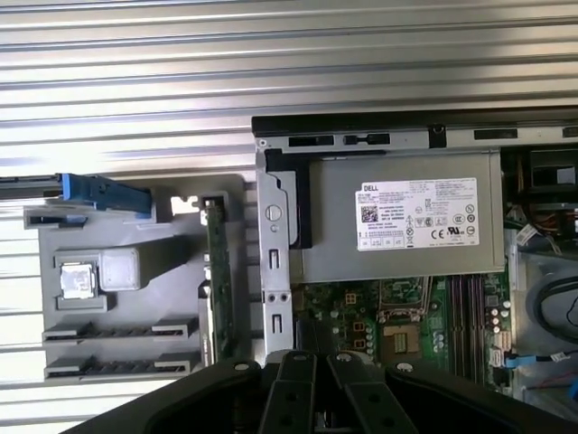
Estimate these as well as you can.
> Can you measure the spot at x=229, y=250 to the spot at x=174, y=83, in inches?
7.3 inches
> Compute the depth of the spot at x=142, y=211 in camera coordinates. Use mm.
About 326 millimeters.
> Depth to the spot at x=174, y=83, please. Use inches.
It's about 14.8 inches away.
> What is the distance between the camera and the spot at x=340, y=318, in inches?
The depth is 14.4 inches.
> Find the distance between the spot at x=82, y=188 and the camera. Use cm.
The depth is 22.3 centimeters.
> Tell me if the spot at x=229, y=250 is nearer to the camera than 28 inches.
yes
